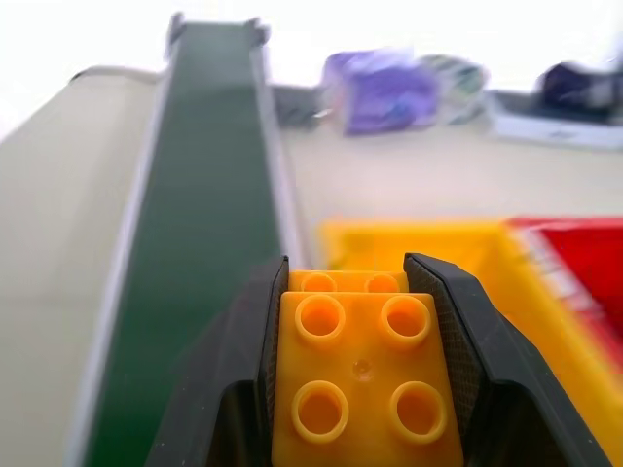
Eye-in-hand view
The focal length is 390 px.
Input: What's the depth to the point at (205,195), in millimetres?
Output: 231mm
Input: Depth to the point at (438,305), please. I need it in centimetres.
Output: 7.9cm
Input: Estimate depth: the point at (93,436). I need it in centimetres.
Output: 12.8cm
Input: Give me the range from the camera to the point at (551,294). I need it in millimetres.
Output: 194mm
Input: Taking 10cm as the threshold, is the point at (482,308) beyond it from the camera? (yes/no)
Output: no
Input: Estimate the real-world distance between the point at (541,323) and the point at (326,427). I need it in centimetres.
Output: 16.8cm
